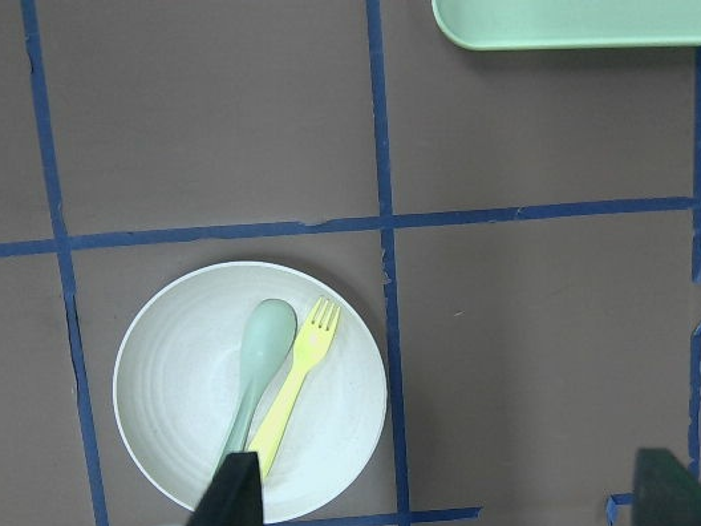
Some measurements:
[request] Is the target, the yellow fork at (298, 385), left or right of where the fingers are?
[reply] Left.
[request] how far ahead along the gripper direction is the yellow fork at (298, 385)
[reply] 30 cm.
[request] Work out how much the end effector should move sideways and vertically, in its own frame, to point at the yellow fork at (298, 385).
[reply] 10 cm to the left and 8 cm down.
